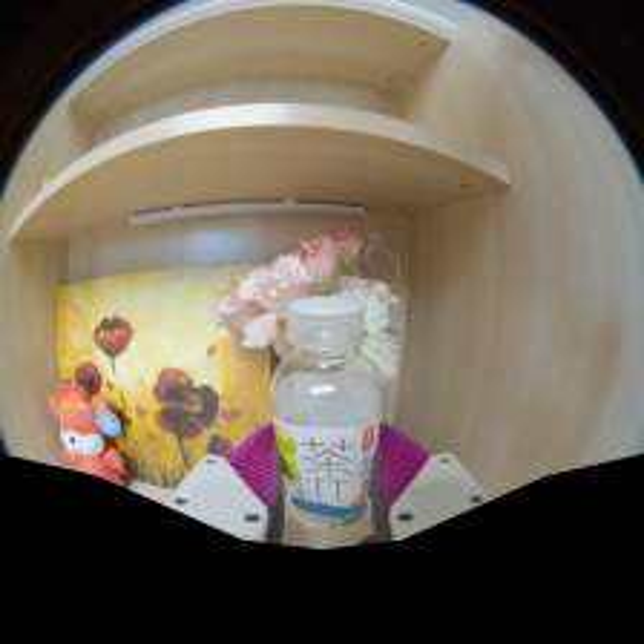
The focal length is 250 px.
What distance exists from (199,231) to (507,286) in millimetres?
443

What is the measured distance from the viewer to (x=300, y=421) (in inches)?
4.02

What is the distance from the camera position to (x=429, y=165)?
0.612 ft

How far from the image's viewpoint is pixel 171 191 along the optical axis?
0.244 m

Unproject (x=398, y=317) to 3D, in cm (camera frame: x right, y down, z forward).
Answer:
(14.0, -0.6, 45.4)

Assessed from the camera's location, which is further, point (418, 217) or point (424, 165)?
point (418, 217)

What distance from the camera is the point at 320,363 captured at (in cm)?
10.6

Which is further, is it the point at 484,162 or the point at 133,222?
the point at 133,222

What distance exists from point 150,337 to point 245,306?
215 millimetres

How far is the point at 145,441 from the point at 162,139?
0.442m

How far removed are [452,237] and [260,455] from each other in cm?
33.7

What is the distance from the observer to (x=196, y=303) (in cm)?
34.4

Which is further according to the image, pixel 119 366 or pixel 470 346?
pixel 119 366

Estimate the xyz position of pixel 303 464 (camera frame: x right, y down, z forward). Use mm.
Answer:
(-9, 68, 106)

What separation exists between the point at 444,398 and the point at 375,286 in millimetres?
199

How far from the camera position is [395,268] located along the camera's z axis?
42.8cm

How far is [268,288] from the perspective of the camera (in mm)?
218

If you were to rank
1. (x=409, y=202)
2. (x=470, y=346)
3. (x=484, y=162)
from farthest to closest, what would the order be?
(x=409, y=202) → (x=470, y=346) → (x=484, y=162)

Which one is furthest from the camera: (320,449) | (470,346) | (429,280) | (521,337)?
(429,280)

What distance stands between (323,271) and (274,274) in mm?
45

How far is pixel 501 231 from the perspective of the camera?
0.207 meters

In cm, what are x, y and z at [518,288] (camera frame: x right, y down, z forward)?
(19.8, -3.2, 19.3)

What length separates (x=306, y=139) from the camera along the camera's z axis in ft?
0.528
